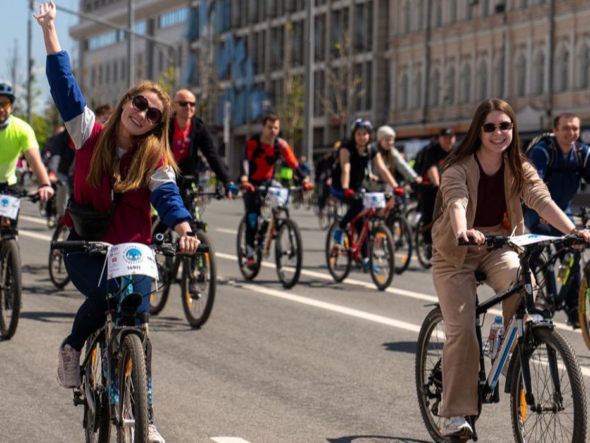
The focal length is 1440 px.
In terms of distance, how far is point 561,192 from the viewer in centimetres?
1069

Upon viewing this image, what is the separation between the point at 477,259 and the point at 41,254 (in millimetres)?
13288

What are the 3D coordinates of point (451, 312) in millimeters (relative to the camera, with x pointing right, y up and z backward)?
(702, -410, -6474)

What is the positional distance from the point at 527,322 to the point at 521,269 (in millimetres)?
274

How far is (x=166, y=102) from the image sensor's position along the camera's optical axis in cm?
610

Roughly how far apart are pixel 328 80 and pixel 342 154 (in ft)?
193

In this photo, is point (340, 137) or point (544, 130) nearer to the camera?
point (544, 130)

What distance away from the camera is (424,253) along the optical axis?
18.3 m

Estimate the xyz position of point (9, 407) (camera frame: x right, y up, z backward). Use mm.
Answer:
(-1533, -995, -7705)

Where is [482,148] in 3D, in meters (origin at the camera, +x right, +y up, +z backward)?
(0.86, 0.34, -6.63)

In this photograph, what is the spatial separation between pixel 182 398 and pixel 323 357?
1.99 metres

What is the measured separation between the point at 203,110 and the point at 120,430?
69848mm

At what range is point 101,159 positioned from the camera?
598 cm

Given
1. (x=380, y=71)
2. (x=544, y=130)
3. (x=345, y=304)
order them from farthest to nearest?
(x=380, y=71), (x=544, y=130), (x=345, y=304)

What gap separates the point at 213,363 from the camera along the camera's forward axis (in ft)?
31.1

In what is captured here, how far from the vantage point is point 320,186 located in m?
35.1

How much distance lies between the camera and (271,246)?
16.4 m

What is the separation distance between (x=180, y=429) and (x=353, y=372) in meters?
2.28

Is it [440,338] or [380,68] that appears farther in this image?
[380,68]

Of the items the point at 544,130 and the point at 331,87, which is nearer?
the point at 544,130

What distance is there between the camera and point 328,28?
77639 millimetres

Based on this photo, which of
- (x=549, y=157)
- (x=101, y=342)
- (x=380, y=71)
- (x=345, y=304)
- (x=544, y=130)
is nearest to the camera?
(x=101, y=342)

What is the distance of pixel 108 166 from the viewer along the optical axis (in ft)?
19.7
